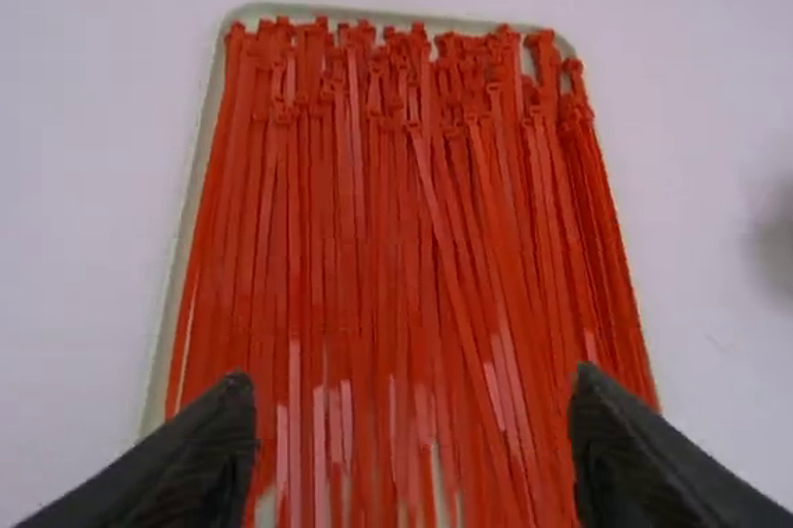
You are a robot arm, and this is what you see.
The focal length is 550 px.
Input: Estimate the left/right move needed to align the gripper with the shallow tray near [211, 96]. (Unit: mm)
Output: 128mm left
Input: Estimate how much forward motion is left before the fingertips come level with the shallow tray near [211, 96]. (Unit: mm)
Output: 269mm
